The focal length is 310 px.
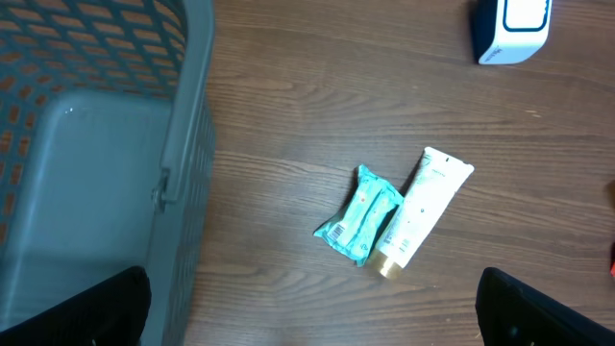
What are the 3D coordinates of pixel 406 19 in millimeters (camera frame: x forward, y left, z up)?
(526, -165, 262)

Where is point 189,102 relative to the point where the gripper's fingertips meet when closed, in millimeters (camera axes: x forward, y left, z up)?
(100, 74, 79)

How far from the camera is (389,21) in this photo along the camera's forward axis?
1.714 ft

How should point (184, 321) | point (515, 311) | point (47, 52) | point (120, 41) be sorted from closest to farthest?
1. point (515, 311)
2. point (120, 41)
3. point (47, 52)
4. point (184, 321)

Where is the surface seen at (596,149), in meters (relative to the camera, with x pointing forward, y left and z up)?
(0.530, -0.493, 0.042)

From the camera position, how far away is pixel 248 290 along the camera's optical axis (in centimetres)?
44.6

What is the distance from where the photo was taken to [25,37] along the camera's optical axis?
0.305 metres

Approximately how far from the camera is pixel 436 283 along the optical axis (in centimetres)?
47.3

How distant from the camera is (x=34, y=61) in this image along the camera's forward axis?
1.154ft

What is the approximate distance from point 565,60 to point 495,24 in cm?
18.6

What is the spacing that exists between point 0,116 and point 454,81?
630 millimetres

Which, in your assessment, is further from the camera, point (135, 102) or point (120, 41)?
point (135, 102)

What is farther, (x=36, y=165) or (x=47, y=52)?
(x=36, y=165)

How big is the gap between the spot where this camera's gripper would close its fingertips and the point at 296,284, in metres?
0.380

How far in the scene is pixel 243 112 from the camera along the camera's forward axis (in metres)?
0.478

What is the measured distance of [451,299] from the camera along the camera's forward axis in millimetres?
472

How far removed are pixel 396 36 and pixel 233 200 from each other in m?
0.377

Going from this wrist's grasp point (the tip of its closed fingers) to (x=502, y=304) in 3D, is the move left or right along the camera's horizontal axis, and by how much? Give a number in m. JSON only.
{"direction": "right", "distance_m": 0.049}

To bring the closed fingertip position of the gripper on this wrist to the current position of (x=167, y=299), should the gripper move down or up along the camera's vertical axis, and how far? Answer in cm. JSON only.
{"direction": "down", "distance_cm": 4.8}

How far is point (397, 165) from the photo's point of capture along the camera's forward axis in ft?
1.611

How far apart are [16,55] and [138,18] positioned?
0.169 metres

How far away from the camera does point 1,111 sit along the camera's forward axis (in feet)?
1.189

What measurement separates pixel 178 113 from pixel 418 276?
419 mm

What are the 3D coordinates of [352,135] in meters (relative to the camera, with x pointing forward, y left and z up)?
(0.490, -0.067, 0.061)

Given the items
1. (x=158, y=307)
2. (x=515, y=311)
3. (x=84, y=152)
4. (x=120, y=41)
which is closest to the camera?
(x=515, y=311)

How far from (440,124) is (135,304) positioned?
0.509 metres

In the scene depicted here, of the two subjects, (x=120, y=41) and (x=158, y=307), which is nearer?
(x=158, y=307)
